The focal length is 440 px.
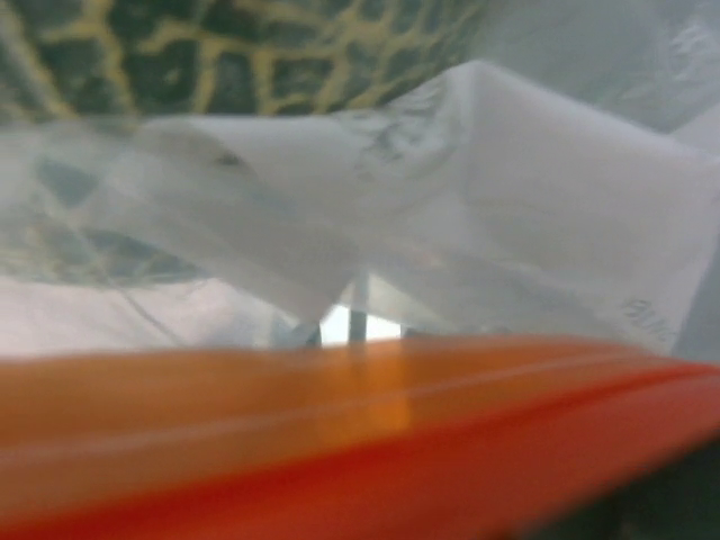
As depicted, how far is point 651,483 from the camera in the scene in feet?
0.10

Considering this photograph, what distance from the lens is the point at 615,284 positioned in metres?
0.09

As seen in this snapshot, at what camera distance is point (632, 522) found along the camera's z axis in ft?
0.10

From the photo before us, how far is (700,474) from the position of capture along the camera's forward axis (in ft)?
0.10

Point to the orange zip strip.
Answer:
(339, 451)

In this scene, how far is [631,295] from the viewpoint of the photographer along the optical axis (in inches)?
3.61
